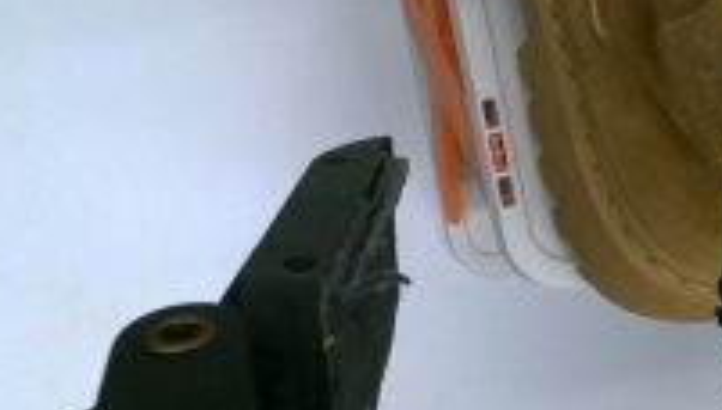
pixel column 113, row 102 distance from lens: 42.9 cm
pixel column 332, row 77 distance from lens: 42.8 cm
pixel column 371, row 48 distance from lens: 42.9 cm
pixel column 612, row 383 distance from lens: 41.8 cm
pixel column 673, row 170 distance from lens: 19.4 cm
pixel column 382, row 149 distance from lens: 10.5 cm
